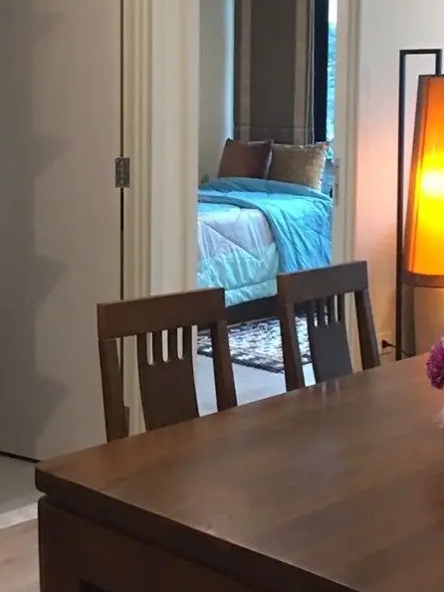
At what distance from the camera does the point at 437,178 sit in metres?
4.52

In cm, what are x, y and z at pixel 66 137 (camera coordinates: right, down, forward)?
(-52, -53, 397)

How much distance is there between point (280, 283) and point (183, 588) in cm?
107

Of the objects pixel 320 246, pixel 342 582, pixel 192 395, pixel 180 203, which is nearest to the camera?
pixel 342 582

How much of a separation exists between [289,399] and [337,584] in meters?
0.85

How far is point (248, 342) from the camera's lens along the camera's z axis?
20.6 ft

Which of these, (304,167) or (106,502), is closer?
(106,502)

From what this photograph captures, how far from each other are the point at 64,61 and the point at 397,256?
1671mm

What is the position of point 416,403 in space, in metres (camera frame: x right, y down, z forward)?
(0.37, 0.20, 2.35)

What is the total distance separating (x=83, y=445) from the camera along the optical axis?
404cm

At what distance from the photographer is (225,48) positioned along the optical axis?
25.4ft

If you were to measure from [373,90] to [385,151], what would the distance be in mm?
258

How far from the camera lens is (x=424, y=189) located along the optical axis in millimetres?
4541

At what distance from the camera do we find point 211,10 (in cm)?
760

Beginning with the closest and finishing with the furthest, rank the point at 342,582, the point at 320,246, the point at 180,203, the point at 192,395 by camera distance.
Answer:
1. the point at 342,582
2. the point at 192,395
3. the point at 180,203
4. the point at 320,246

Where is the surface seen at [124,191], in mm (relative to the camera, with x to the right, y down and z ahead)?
(-317, -341, 3881)

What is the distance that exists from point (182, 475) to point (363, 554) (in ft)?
1.24

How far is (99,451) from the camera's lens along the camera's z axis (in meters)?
1.96

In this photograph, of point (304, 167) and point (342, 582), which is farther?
point (304, 167)

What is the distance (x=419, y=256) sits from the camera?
181 inches

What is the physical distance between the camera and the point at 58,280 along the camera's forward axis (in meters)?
4.05

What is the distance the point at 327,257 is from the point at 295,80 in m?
1.29
